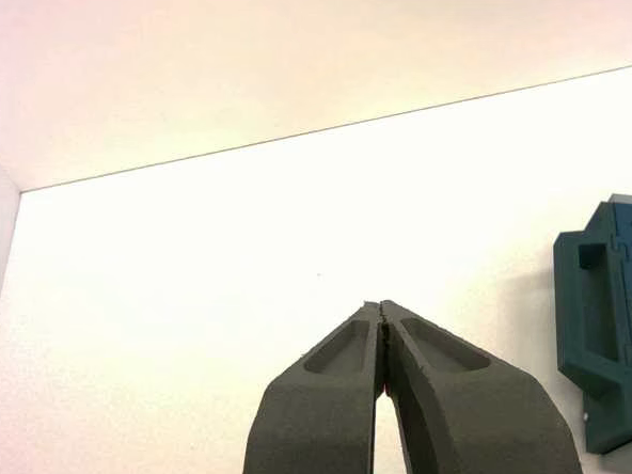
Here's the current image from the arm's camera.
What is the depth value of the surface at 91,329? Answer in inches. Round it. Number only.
19
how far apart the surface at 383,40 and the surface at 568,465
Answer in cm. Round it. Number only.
52
